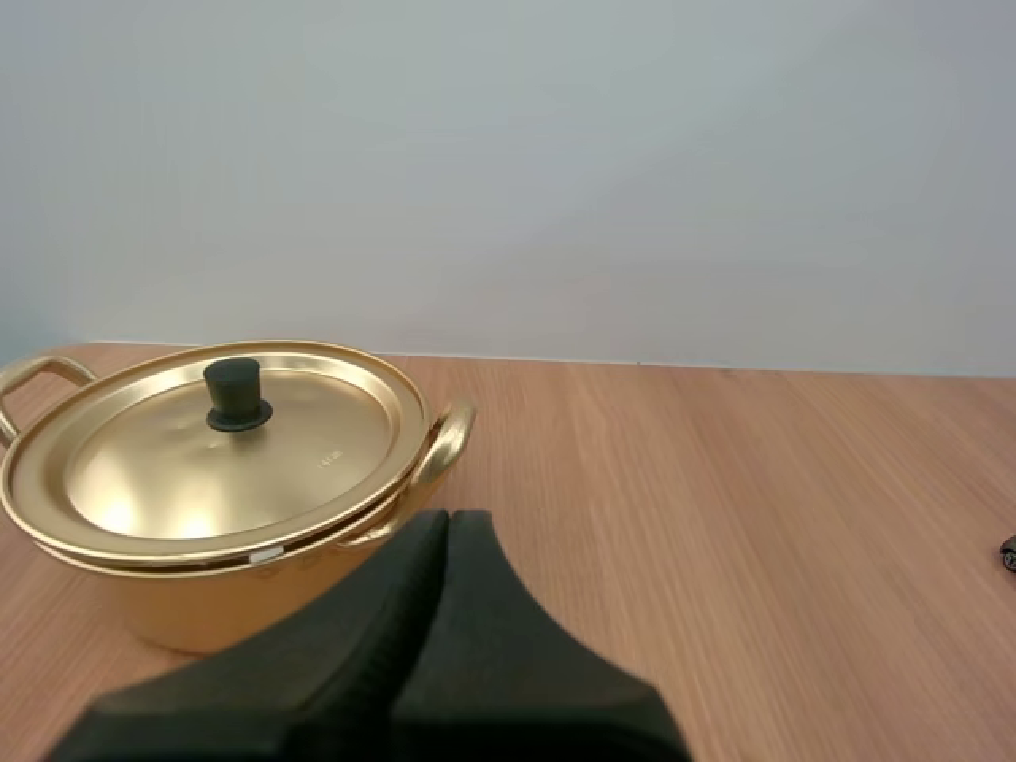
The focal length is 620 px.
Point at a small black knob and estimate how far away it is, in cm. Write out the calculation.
Pixel: (235, 392)
Opposite edges: (235, 357), (240, 430)
Size in the image = √((240 - 235)² + (430 - 357)²) = 73 px
Physical size ≈ 3.2 cm
Depth = focal length · physical size / size in the image = 620 · 3.2 / 73 = 27.2 cm
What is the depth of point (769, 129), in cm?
42.4
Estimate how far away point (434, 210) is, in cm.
44.6
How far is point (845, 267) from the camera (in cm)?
47.6
